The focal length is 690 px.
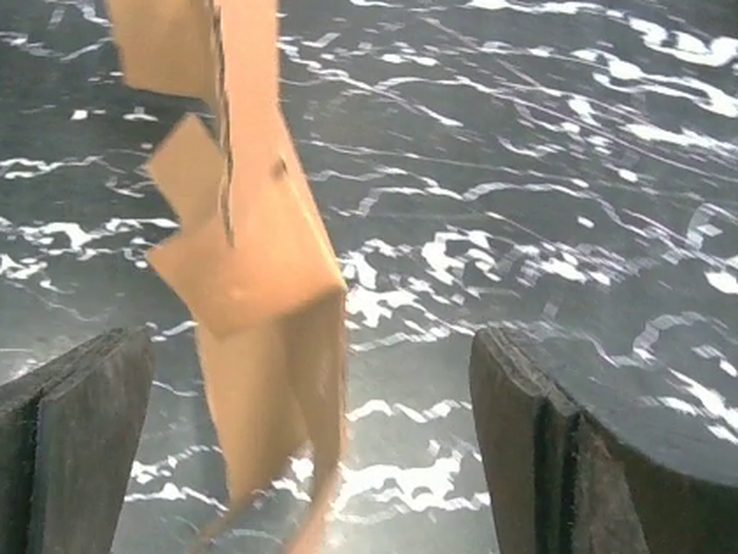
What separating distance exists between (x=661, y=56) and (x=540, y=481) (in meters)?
0.47

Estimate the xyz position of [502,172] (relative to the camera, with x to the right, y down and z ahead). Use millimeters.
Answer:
(84, -66, 440)

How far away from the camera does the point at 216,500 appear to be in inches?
14.01

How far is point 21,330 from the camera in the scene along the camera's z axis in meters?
0.36

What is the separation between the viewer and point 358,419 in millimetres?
381

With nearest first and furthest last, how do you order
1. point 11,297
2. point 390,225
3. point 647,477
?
point 647,477, point 11,297, point 390,225

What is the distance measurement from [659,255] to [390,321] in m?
0.18

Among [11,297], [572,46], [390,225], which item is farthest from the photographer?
[572,46]

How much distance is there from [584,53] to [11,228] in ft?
1.26

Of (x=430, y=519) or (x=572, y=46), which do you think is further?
(x=572, y=46)

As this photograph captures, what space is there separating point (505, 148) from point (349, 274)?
13.5cm

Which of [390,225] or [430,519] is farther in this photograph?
[390,225]

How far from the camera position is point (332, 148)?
0.42 meters

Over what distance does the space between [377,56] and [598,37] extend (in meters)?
0.16

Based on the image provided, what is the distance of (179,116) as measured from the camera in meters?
0.41

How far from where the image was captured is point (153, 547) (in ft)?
1.13

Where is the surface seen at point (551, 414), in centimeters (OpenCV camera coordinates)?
(2.6, 2.0, 10.1)

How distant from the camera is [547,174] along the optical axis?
0.45 meters

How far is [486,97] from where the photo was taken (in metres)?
0.45

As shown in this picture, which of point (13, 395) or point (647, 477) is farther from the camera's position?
point (13, 395)

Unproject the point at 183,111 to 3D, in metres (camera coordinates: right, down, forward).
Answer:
(-0.111, -0.099, 0.407)

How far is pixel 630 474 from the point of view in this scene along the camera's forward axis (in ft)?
0.26

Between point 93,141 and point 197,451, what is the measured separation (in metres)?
0.19
